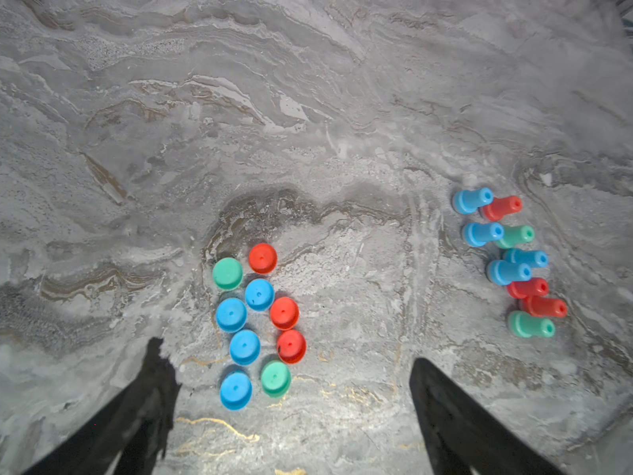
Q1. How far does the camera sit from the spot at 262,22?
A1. 11.0in

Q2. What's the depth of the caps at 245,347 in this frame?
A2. 8.9in

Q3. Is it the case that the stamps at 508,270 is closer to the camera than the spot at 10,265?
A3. No

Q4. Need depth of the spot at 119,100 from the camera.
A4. 8.7in

